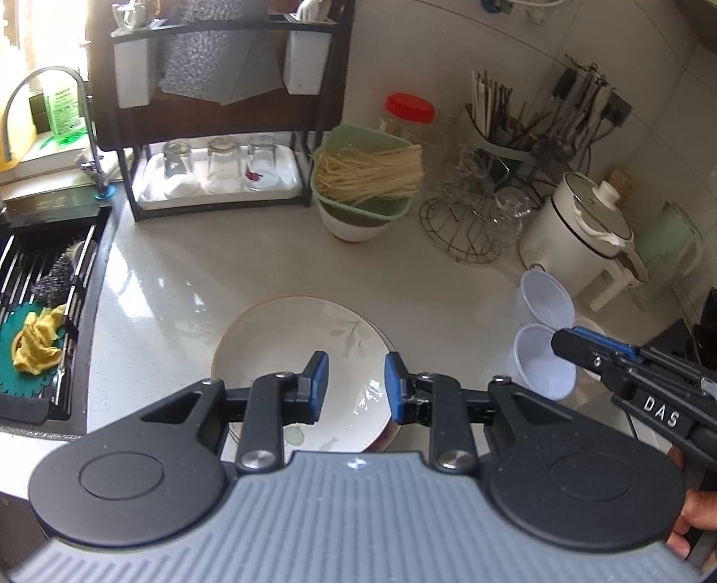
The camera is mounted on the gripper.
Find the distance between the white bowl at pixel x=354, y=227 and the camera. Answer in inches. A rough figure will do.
Somewhere near 17 in.
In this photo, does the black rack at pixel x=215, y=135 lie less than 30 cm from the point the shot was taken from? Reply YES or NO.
NO
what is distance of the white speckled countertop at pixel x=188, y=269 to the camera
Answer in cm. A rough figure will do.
Maybe 41 cm.
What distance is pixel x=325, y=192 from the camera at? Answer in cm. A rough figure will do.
Around 44 cm.
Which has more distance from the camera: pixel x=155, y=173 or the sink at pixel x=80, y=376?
Pixel x=155, y=173 sits farther back.
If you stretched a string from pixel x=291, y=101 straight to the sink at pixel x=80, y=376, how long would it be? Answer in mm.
I get 458 mm.
